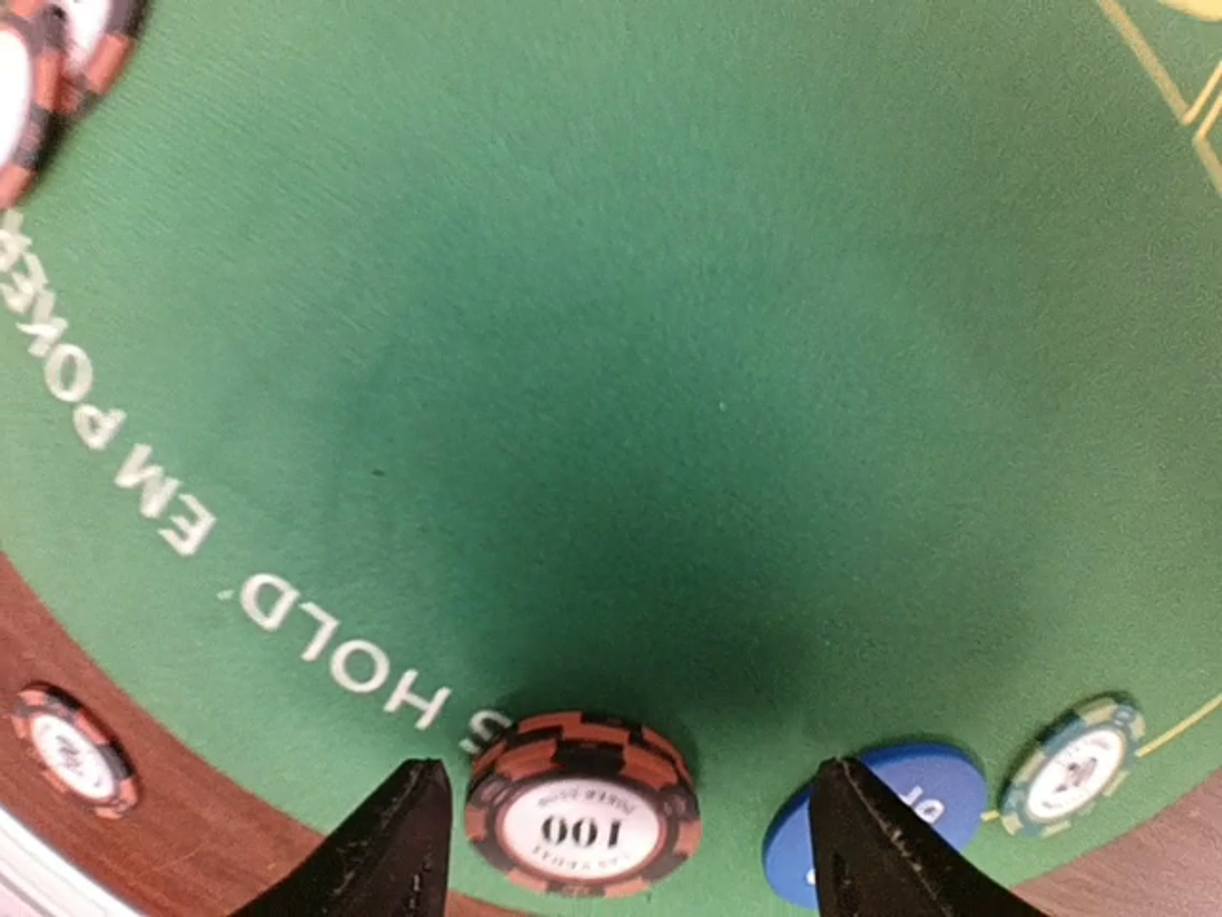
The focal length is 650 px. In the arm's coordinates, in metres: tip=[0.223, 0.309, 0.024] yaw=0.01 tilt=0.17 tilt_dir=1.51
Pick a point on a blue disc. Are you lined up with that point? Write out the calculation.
Blue disc: at (936, 778)
Spot straight below the gripper: (630, 801)
Offset right in the picture ≈ 0.058 m
Offset up in the picture ≈ -0.011 m, after correcting for the viewing angle (in raw pixels, the point is above the landing spot)
Picture right, in the arm's axes = (cos(yaw), sin(yaw)) = (cos(0.01), sin(0.01)) = (1.000, 0.010)
Picture up, in the arm's axes = (-sin(yaw), cos(yaw)) = (-0.010, 1.000)
Move = offset right × picture right + offset up × picture up = 0.058 × (1.000, 0.010) + (-0.011) × (-0.010, 1.000) = (0.058, -0.010) m
Goal = tip + move = (0.223, 0.309) + (0.058, -0.010) = (0.281, 0.299) m
Length of the move = √(0.058² + (-0.010)²) = 0.059 m
Lined up (within 0.02 m)? 0.059 ≥ 0.02, so no
